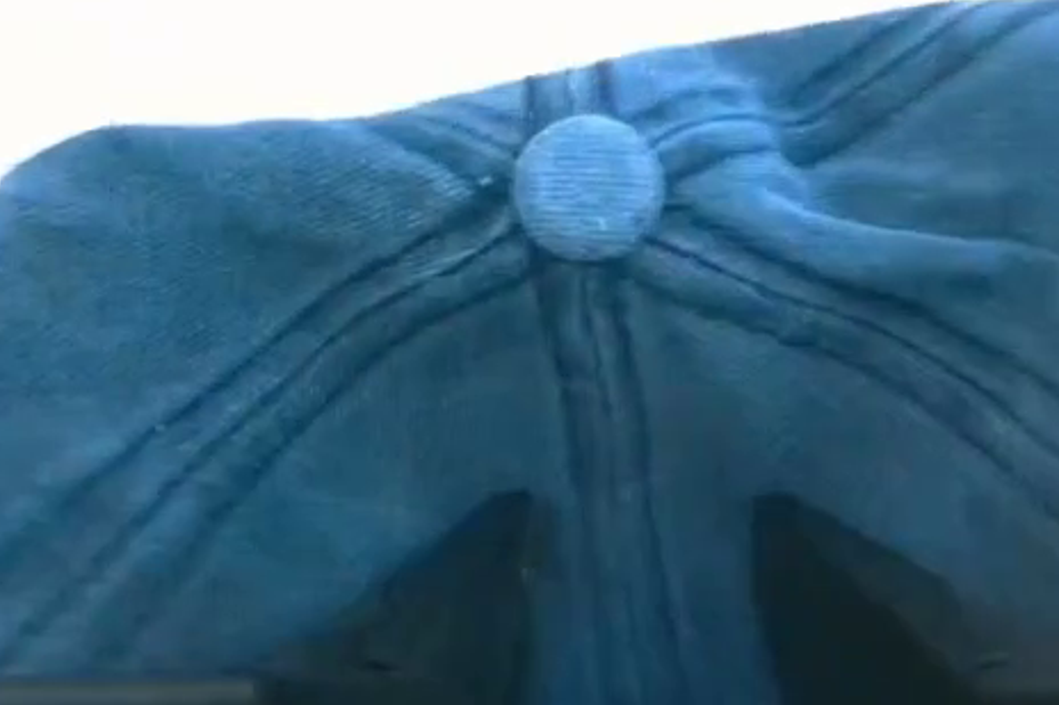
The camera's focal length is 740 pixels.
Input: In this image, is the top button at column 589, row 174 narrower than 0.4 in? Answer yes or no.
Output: No
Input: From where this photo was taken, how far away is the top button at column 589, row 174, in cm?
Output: 10.3
